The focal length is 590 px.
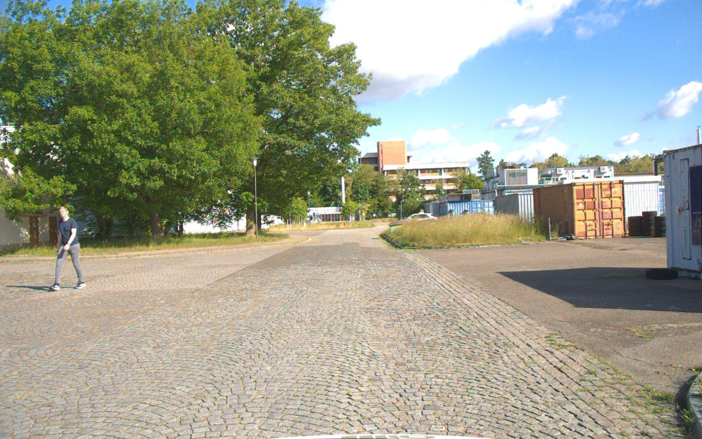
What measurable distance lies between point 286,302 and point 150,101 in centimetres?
2396

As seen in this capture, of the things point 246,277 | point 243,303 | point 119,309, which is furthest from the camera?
point 246,277

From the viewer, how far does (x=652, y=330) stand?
7.37 m

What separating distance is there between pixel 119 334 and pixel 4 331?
2.10 metres

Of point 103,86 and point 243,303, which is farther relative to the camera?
point 103,86

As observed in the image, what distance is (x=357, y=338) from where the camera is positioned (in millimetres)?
7542

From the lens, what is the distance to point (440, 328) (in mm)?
8233

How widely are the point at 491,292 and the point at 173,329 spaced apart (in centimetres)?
617

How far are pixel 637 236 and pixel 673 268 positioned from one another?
1622 centimetres

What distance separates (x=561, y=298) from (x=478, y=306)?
4.94 ft

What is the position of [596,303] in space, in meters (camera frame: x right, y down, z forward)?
(3.86, 1.34, 9.49)

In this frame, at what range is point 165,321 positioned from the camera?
30.5 feet

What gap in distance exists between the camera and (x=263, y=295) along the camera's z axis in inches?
479

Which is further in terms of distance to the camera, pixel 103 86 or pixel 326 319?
pixel 103 86

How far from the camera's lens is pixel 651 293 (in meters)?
10.2

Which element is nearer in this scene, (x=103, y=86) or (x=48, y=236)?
(x=103, y=86)

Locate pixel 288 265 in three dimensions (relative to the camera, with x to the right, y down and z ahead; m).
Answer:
(-2.29, 1.58, 19.85)

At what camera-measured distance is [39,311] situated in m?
10.8

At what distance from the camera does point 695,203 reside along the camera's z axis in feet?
38.7

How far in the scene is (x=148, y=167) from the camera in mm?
28557

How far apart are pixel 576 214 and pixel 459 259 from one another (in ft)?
33.9

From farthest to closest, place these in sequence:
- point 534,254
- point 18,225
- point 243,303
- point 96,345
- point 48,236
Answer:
point 48,236 > point 18,225 > point 534,254 > point 243,303 > point 96,345

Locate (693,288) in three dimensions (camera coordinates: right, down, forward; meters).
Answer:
(5.97, 1.23, 10.47)
